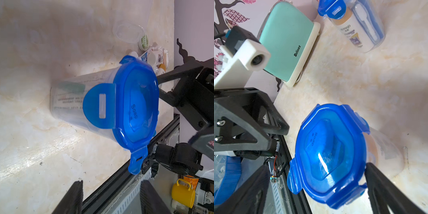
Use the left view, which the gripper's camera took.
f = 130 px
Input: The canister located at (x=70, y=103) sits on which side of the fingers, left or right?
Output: left
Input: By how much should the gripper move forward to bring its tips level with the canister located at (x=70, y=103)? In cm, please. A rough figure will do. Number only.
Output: 9
